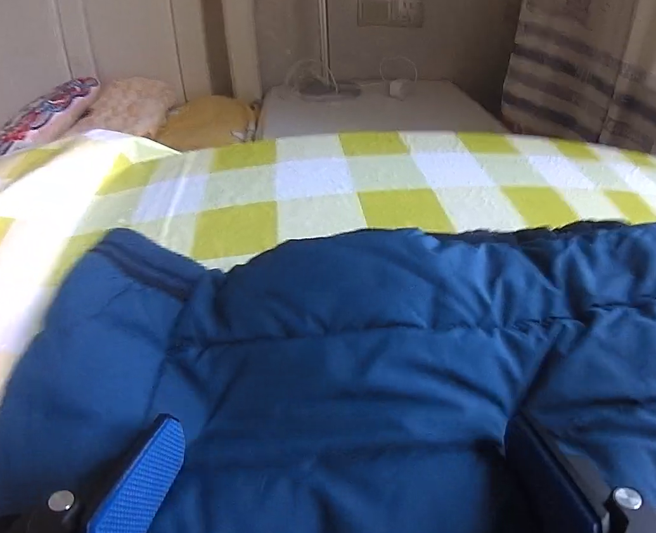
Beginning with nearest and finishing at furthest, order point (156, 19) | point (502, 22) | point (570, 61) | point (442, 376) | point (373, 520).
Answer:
point (373, 520)
point (442, 376)
point (570, 61)
point (156, 19)
point (502, 22)

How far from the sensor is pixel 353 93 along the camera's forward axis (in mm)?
860

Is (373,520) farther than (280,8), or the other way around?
(280,8)

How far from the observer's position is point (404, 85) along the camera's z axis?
0.878 metres

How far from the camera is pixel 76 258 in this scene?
0.246 metres

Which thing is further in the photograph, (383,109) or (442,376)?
(383,109)

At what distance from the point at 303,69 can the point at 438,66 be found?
362 mm

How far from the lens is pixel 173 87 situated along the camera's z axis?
88.1cm

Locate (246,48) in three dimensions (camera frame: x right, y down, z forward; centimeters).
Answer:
(-20.3, -53.9, 84.1)

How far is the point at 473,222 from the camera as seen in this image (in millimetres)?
254

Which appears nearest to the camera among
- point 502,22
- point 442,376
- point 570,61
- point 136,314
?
point 442,376

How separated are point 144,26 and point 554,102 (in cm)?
96.3

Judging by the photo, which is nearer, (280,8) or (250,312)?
(250,312)

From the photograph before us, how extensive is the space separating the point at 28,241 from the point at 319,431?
0.876ft

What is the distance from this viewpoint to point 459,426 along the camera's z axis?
100 millimetres

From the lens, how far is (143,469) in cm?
8.1

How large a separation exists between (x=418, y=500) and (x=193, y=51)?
1.019 m

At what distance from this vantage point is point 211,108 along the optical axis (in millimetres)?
824

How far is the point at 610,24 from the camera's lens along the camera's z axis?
51.4cm

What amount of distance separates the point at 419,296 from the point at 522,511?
7.4cm

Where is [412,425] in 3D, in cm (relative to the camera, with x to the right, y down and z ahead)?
(2.3, 4.4, 10.1)

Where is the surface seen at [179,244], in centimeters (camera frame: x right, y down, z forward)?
(-9.9, -1.6, 24.7)

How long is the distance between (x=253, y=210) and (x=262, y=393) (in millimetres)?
178
